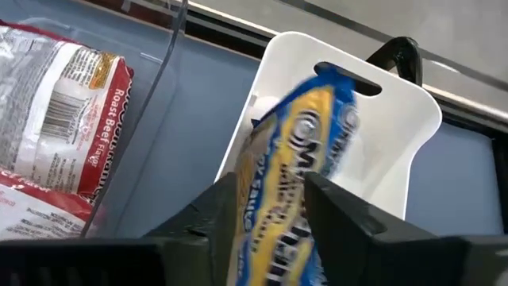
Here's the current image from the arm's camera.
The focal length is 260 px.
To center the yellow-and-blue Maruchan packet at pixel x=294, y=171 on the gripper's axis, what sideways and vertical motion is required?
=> Right 0.3 inches, then up 0.2 inches.
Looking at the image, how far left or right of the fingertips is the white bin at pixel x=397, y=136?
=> Right 4.1 inches.
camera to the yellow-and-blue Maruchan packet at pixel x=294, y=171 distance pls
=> 4.5 inches.
